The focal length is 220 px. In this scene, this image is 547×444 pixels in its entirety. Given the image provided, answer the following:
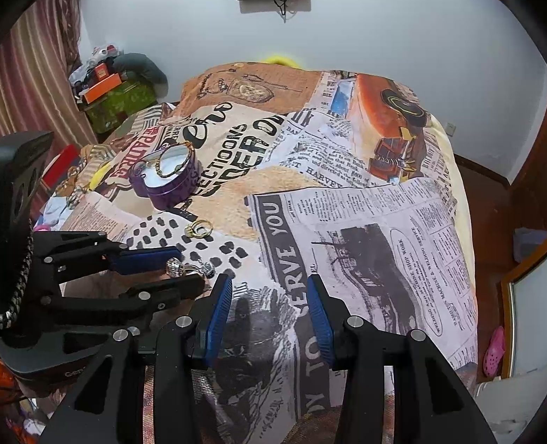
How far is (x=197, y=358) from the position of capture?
0.060m

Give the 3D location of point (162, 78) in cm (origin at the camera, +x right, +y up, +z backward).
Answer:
(-83.8, 111.0, -123.2)

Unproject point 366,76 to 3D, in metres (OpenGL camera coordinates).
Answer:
(0.298, 0.464, -0.529)

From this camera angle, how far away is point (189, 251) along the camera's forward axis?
0.171m

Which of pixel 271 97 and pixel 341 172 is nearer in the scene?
pixel 341 172

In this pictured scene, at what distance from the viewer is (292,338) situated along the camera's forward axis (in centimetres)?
12.0

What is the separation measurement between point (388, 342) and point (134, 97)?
1804mm

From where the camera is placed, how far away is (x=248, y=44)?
3.299ft

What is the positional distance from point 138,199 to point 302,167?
0.220 m

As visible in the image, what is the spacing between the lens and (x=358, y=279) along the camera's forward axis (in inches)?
6.81

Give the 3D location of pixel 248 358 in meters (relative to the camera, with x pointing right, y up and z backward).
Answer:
(-0.014, -0.077, -0.105)

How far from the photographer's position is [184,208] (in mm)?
200

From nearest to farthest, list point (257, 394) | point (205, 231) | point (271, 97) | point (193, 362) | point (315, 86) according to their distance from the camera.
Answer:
point (193, 362) → point (257, 394) → point (205, 231) → point (271, 97) → point (315, 86)

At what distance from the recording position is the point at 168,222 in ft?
0.617

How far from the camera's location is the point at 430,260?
0.664 ft

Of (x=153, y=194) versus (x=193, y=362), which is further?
(x=153, y=194)

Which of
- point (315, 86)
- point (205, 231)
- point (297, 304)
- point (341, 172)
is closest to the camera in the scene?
point (297, 304)

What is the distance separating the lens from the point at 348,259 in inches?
7.68

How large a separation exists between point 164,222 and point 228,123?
10.03 inches

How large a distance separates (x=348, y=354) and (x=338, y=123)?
413mm

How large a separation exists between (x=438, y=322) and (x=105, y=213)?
41.1cm

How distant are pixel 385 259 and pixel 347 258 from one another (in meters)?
0.047

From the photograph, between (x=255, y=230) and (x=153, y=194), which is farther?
(x=153, y=194)
